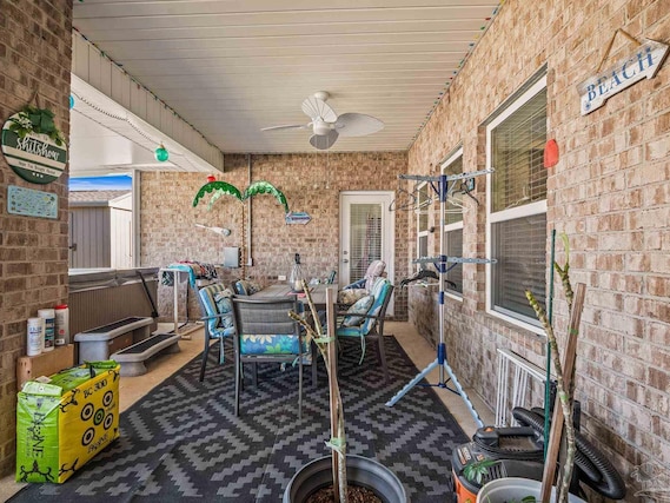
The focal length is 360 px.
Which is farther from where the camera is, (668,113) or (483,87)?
(483,87)

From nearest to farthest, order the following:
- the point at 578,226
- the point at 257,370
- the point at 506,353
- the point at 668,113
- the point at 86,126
1. the point at 668,113
2. the point at 578,226
3. the point at 506,353
4. the point at 257,370
5. the point at 86,126

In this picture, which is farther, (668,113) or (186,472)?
(186,472)

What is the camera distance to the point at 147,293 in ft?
15.4

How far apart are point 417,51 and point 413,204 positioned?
2708 millimetres

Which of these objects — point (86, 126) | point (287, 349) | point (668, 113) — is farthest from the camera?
point (86, 126)

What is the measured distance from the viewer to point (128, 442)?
7.45 ft

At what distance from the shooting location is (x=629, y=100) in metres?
1.44

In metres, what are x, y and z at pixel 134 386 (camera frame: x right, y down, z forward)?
(-1.81, 1.22, 3.22)

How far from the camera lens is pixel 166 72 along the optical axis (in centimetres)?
344

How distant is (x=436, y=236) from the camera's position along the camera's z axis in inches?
175

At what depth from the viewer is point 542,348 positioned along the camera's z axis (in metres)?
2.07

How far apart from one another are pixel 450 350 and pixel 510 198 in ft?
5.73

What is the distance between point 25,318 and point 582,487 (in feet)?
9.64

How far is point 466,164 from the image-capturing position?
3.31 metres

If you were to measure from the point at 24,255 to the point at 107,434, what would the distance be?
1.16 metres

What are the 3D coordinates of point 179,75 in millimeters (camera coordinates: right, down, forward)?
(-1529, -1723, 3511)

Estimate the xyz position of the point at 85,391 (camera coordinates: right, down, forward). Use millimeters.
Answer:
(-1376, 771, 1948)

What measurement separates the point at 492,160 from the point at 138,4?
2892mm

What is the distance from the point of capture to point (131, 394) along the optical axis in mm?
3059

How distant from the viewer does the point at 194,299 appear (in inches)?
240

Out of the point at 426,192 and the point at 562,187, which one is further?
the point at 426,192

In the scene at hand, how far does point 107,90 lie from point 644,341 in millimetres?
4044
